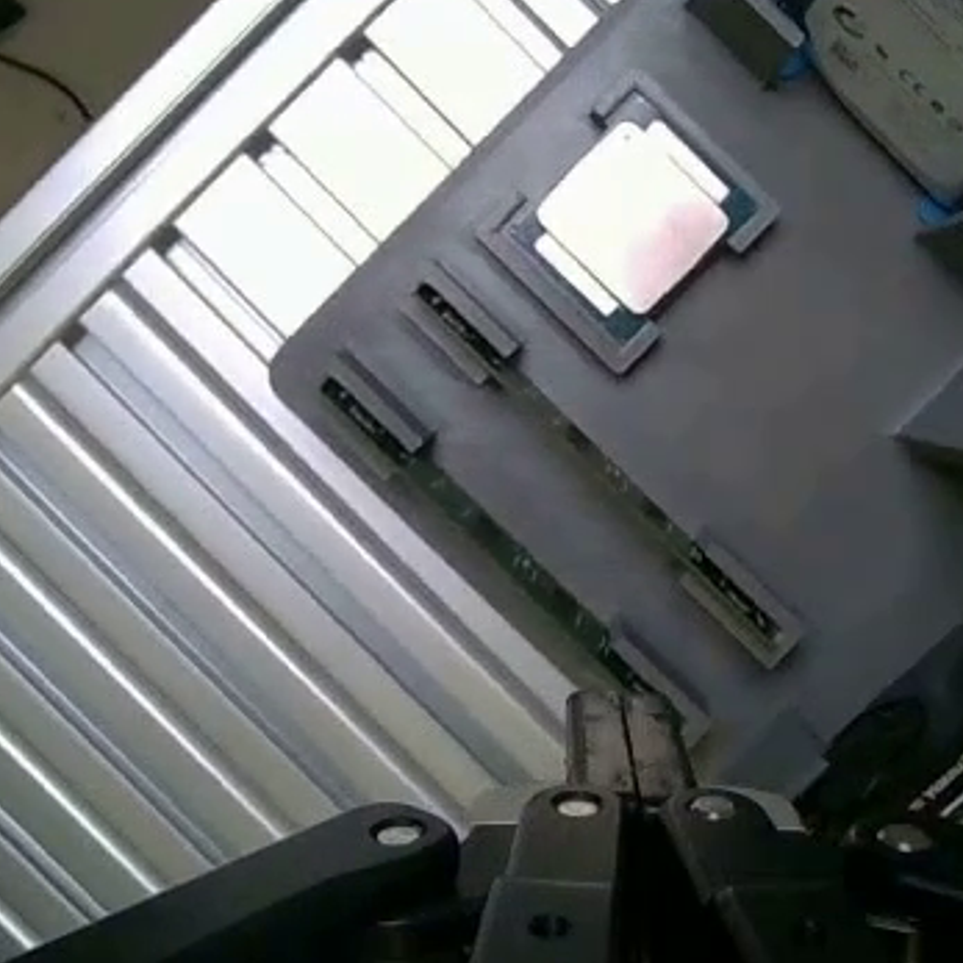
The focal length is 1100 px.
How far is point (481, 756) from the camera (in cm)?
32.7
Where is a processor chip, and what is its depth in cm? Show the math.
Location: (634, 215)
Edges: (582, 158), (692, 268)
Size in pixels = sqrt((692 - 582)^2 + (268 - 158)^2) = 156 px
Physical size: about 4.2 cm
Depth = focal length * physical size / size in pixels = 1100 * 4.2 / 156 = 29.6 cm
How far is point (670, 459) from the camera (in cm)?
31.5
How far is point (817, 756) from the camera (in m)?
0.281
